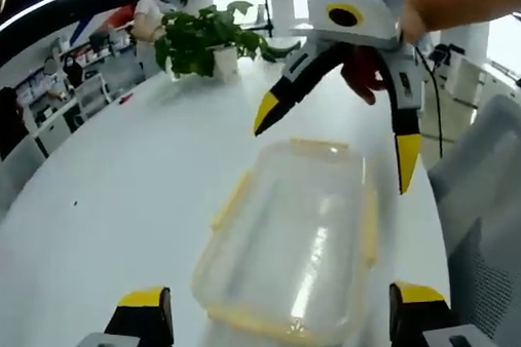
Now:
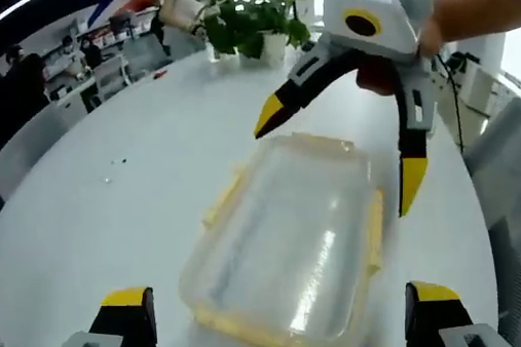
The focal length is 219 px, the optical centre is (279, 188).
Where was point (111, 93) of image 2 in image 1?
[92, 113]
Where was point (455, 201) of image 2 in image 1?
[406, 245]
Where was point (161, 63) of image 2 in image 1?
[137, 80]
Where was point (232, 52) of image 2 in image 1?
[188, 72]
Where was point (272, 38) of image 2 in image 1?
[223, 53]
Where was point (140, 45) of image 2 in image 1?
[120, 61]
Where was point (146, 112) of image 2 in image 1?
[102, 146]
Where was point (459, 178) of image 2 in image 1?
[419, 208]
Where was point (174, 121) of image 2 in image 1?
[119, 159]
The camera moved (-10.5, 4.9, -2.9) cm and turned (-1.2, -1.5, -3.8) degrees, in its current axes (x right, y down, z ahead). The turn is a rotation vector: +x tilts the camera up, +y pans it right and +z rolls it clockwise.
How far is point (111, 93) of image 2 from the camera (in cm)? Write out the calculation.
Match in image 1: (92, 113)
Lens distortion: too large to triangulate
Estimated depth ≈ 186.1 cm
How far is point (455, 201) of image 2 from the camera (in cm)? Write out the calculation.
Match in image 1: (406, 245)
Lens distortion: too large to triangulate
Estimated depth ≈ 22.9 cm
